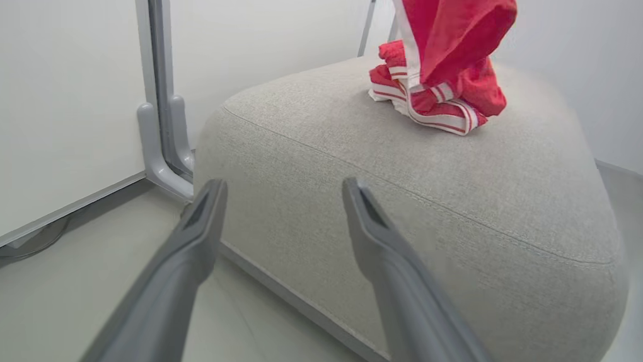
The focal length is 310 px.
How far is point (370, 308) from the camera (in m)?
0.37
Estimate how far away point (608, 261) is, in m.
0.27
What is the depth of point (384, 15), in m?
1.37
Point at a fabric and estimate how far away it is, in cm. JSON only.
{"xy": [492, 197], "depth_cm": 30.7}
